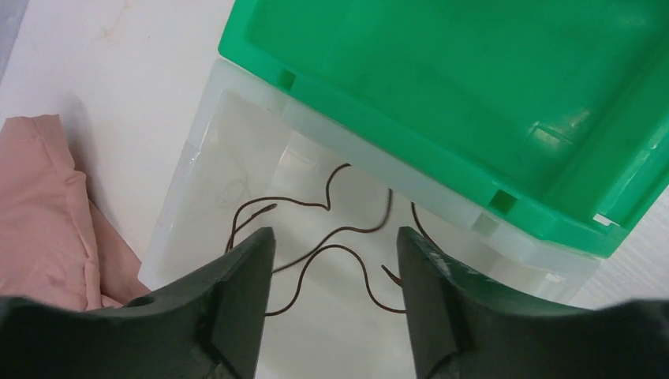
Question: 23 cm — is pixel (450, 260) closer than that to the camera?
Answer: Yes

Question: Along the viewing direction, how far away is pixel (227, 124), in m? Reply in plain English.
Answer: Looking through the camera, pixel (227, 124) is about 0.157 m away.

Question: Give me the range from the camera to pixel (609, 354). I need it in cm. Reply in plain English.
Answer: Pixel (609, 354) appears at a camera distance of 3.7 cm.

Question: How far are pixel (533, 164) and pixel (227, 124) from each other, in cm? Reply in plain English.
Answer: The distance of pixel (533, 164) from pixel (227, 124) is about 15.2 cm.

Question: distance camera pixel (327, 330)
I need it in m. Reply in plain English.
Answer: Seen from the camera, pixel (327, 330) lies at a depth of 0.231 m.

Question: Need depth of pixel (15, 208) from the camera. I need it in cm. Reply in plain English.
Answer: Pixel (15, 208) is at a depth of 25.7 cm.

